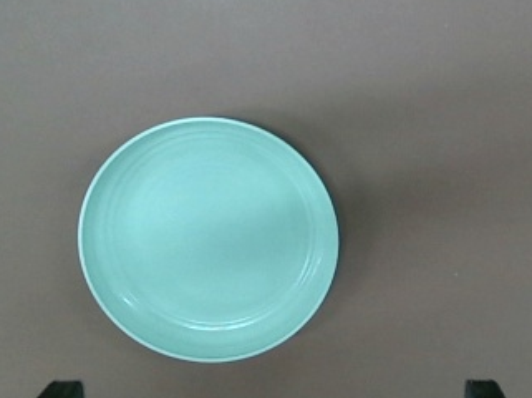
Q: Which direction and how far sideways to align the fingertips with the blue plate at (206, 218)?
A: 7.7 centimetres left, more or less.
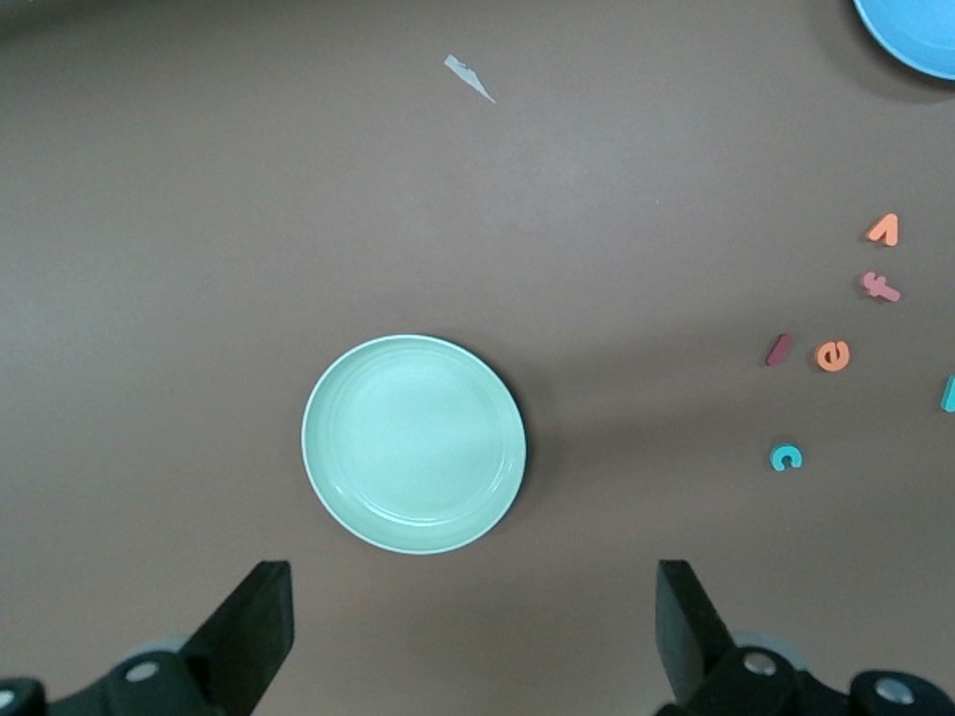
Q: Which direction and how far sideways to align the fingertips with the blue plate at (412, 432)?
A: 8.3 centimetres left, more or less.
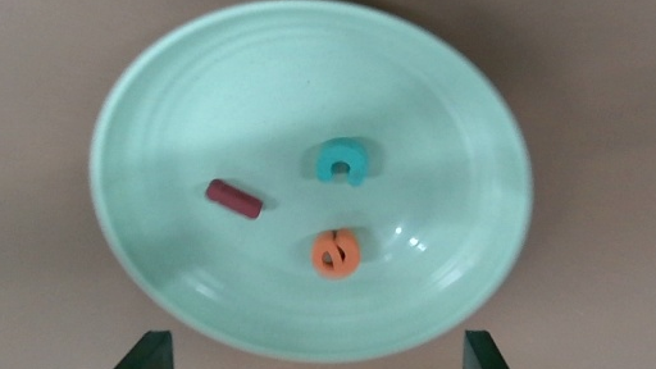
Q: Which direction and how far sideways to align the fingertips with the green plate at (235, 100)?
A: 4.2 centimetres left, more or less.
